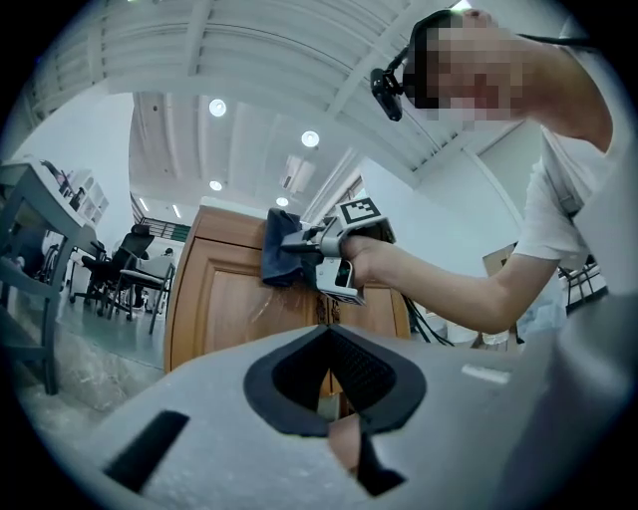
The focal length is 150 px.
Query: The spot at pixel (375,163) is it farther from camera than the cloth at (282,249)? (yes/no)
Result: yes
